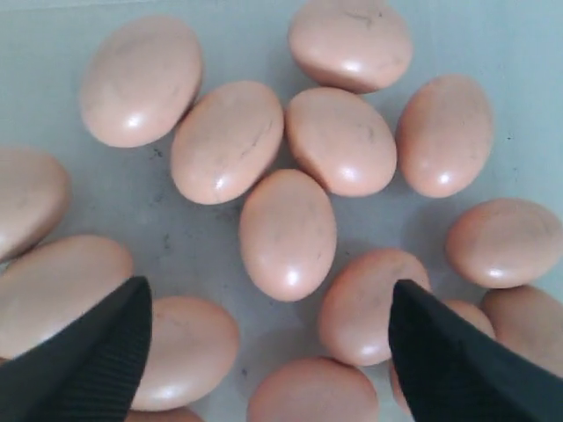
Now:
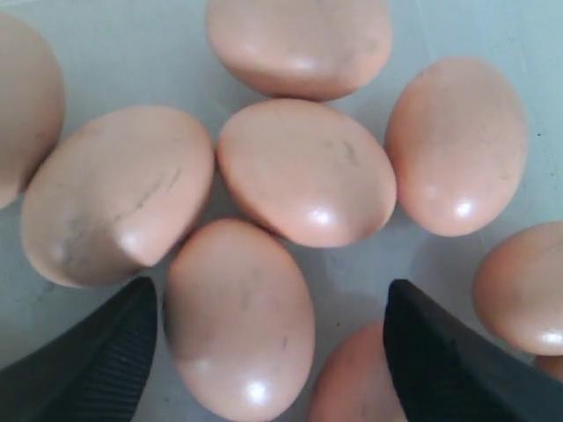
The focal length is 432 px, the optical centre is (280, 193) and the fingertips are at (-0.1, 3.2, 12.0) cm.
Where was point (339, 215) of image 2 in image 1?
[360, 175]
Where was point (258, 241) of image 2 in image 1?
[311, 186]
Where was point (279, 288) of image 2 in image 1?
[320, 216]
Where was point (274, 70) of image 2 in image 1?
[331, 68]
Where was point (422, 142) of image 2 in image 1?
[422, 130]
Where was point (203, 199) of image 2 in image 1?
[276, 152]
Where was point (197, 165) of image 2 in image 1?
[276, 127]
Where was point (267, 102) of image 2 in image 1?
[324, 90]
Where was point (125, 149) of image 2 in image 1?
[237, 108]
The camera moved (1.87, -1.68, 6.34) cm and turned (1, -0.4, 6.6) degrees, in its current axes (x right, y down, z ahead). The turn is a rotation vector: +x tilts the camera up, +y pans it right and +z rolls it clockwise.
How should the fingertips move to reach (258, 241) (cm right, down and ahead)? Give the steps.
Match in image 1: (311, 186)
Lens distortion: small
Corrected for the turn = (311, 186) rotated by (-1, 0.4, -6.6) degrees = (313, 190)
Parallax in x = 313 − 258 = 55 px
Pixels from centre = 313 − 280 = 33 px
Depth = (focal length × move right − pixels from centre × move ahead) ÷ parallax = (432 × 1.87 − 33 × 6.34) ÷ 55 = (807.84 − 209.22) ÷ 55 = 598.62 ÷ 55 = 10.9 cm
Right of the camera = (x − centre x) × depth ÷ focal length = (258 − 280) × 10.9 ÷ 432 = -0.6 cm
Down from the camera = (y − centre y) × depth ÷ focal length = (241 − 193) × 10.9 ÷ 432 = 1.2 cm
Offset = (right, down, depth) − fingertips = (-0.6, 1.2, 10.9) − (-0.1, 3.2, 12.0) = (-0.5, -2.0, -1.1) cm
Between the fingers? no
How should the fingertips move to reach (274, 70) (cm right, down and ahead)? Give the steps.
Match in image 1: (331, 68)
Lens distortion: small
Corrected for the turn = (331, 68) rotated by (-1, 0.4, -6.6) degrees = (320, 71)
Parallax in x = 320 − 274 = 46 px
Pixels from centre = 320 − 280 = 40 px
Depth = (focal length × move right − pixels from centre × move ahead) ÷ parallax = (432 × 1.87 − 40 × 6.34) ÷ 46 = (807.84 − 253.6) ÷ 46 = 554.24 ÷ 46 = 12.0 cm
Right of the camera = (x − centre x) × depth ÷ focal length = (274 − 280) × 12.0 ÷ 432 = -0.2 cm
Down from the camera = (y − centre y) × depth ÷ focal length = (70 − 193) × 12.0 ÷ 432 = -3.4 cm
Offset = (right, down, depth) − fingertips = (-0.2, -3.4, 12.0) − (-0.1, 3.2, 12.0) = (-0.1, -6.6, 0.0) cm
Between the fingers? no
